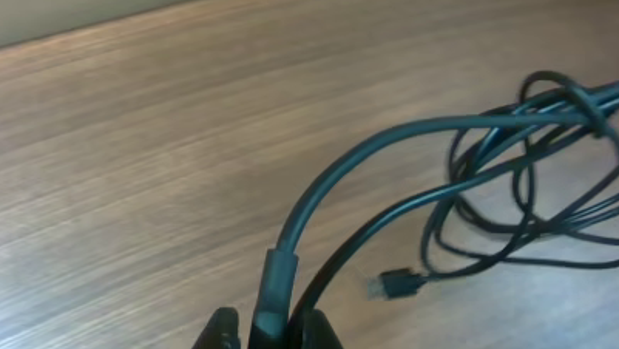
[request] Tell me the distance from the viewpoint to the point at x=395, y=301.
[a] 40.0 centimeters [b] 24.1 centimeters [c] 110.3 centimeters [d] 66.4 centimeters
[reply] a
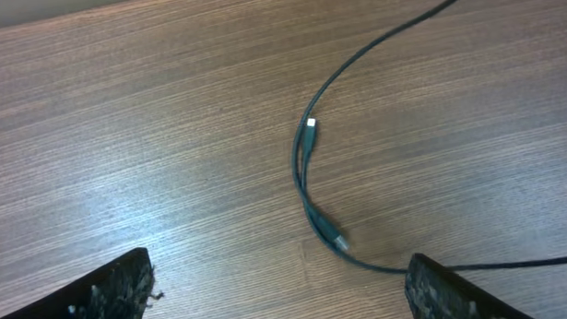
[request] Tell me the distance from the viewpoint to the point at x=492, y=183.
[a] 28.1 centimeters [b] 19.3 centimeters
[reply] a
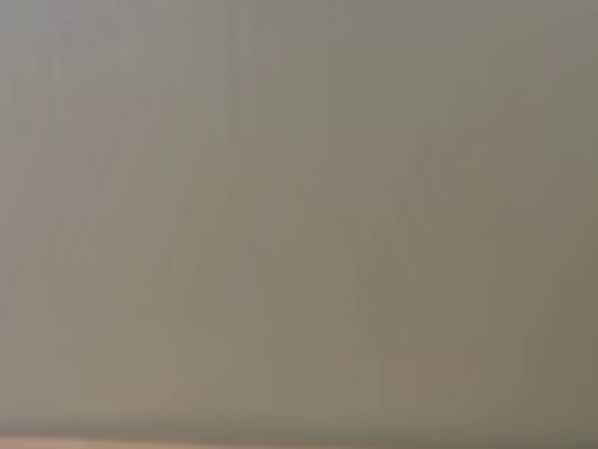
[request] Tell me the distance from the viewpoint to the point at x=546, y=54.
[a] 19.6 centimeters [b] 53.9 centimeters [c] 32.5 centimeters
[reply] b
